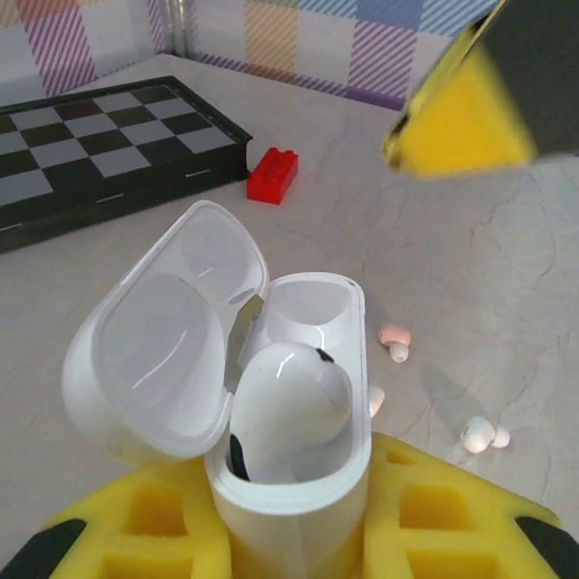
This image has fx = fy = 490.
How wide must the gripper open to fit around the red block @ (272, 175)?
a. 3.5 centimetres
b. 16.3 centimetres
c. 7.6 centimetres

a.

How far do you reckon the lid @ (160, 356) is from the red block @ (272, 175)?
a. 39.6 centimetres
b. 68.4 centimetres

a.

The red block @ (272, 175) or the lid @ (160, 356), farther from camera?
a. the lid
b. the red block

b.

